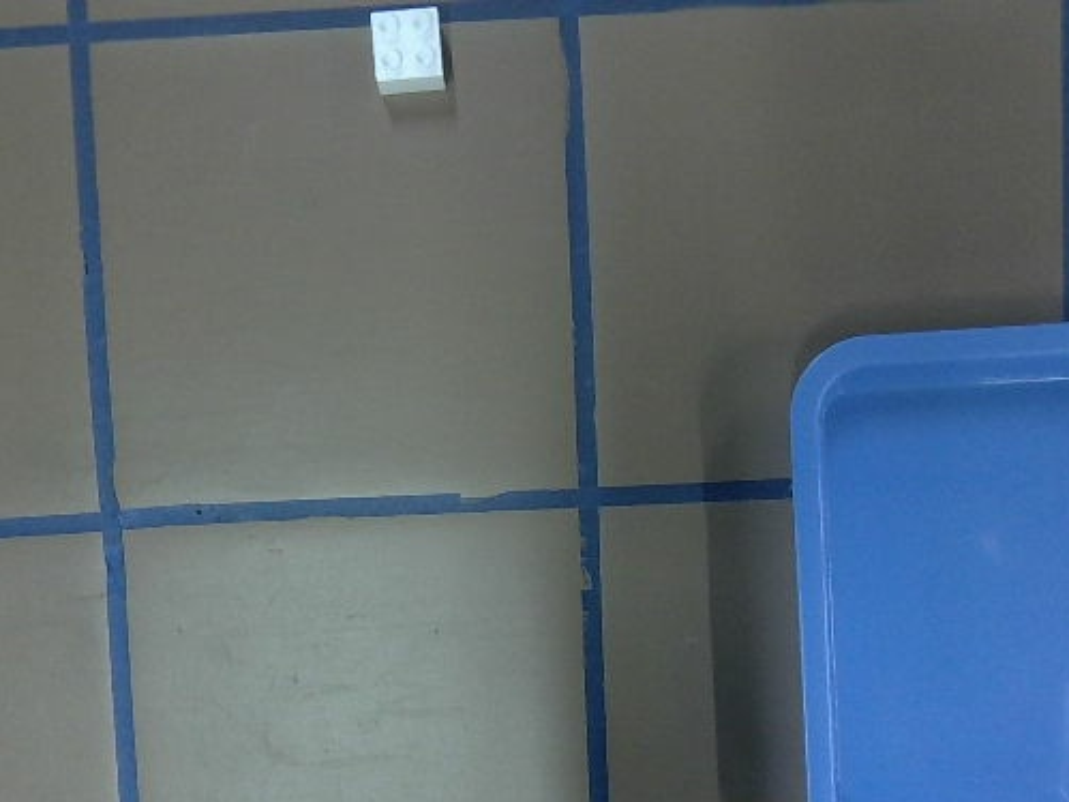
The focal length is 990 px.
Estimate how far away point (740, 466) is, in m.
0.499
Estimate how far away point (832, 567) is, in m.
0.494
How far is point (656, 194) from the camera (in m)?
0.492
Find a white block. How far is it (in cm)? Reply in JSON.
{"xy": [408, 58], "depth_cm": 47.5}
